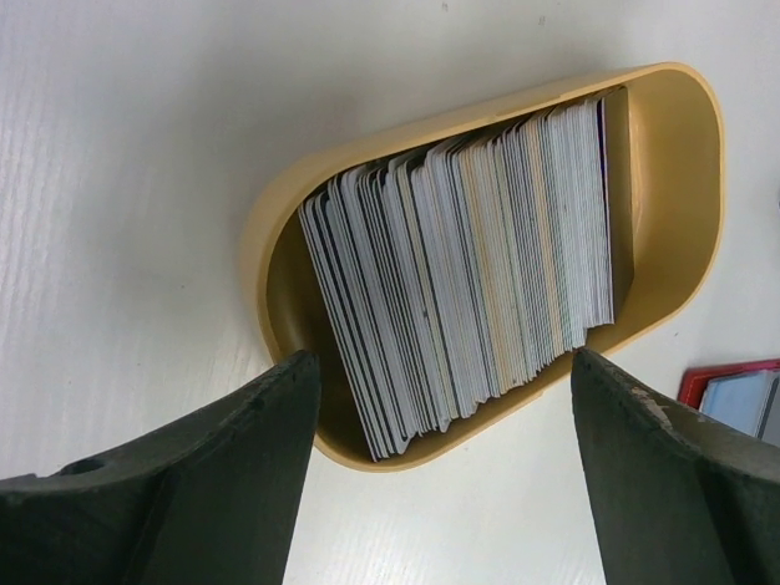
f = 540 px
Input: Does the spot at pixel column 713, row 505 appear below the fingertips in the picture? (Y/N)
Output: Y.
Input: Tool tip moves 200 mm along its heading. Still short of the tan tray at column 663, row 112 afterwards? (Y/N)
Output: N.
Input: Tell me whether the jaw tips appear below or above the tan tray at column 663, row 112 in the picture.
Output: Below.
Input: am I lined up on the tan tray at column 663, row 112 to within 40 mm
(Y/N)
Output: N.
